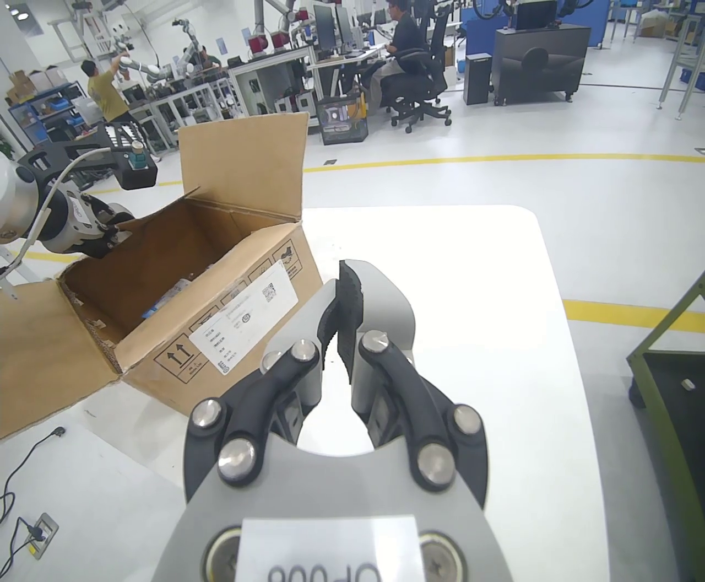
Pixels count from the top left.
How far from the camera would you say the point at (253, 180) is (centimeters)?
35.9 centimeters

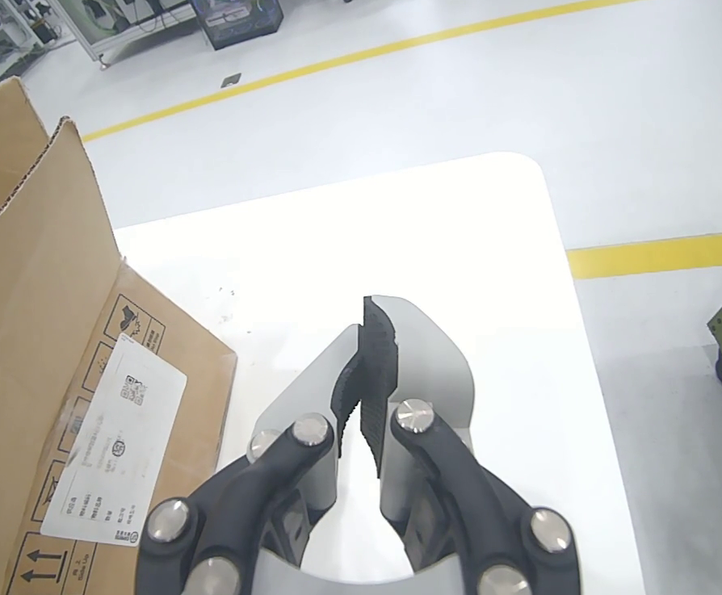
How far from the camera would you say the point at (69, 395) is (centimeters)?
20.6 centimeters

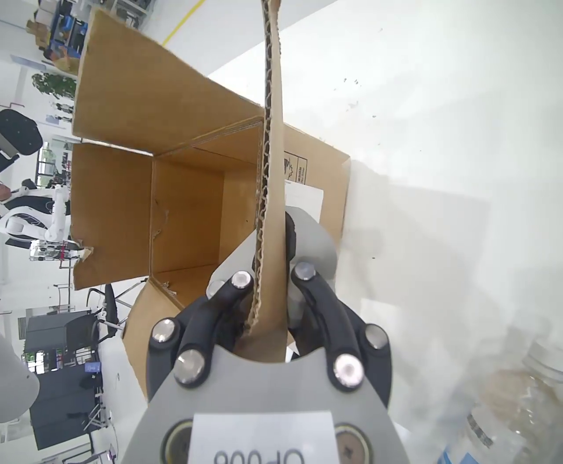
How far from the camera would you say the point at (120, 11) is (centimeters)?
326.9 centimeters

